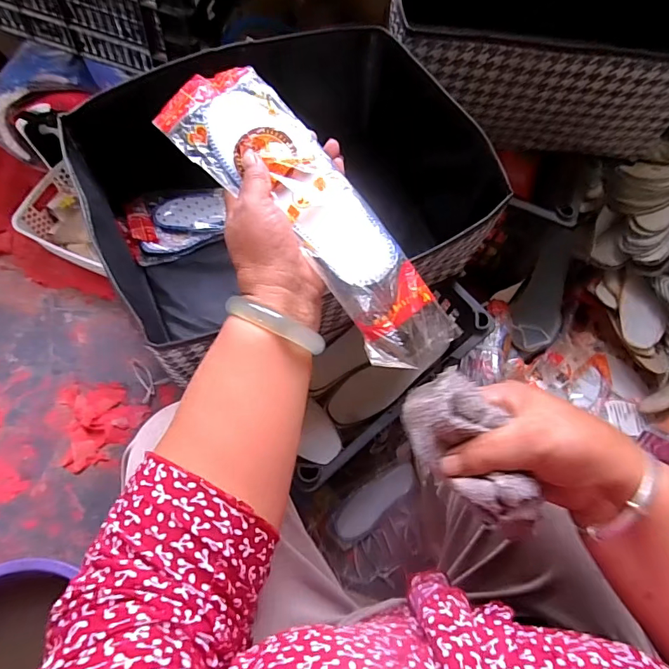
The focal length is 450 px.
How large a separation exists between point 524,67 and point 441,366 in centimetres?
41.3

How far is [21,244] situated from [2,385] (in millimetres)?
299

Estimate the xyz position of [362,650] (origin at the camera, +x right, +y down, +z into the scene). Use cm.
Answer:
(1.5, 17.0, 23.9)

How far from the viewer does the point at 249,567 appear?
0.273m

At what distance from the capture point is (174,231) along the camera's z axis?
61.9 cm

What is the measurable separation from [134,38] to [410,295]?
0.661 metres

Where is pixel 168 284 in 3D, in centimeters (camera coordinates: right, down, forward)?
(-22.5, -6.8, 60.3)

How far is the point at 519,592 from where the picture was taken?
349 mm

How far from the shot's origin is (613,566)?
271 mm

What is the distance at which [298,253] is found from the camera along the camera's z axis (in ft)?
1.024

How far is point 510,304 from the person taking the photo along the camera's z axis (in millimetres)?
901

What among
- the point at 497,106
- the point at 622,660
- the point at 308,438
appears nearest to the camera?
the point at 622,660

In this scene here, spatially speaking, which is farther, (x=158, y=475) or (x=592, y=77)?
(x=592, y=77)

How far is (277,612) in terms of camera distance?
348 millimetres

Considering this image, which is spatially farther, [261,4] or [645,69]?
[261,4]

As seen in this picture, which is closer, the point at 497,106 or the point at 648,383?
the point at 497,106

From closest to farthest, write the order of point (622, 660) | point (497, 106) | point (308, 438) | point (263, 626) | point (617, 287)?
point (622, 660)
point (263, 626)
point (308, 438)
point (497, 106)
point (617, 287)

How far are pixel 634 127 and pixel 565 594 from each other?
66.4 centimetres

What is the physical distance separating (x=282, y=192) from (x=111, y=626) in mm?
288

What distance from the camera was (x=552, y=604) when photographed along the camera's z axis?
341 mm

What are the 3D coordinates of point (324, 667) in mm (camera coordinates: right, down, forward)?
(-5, 169, 226)

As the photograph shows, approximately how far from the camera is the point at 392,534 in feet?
2.502

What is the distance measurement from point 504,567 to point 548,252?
691mm
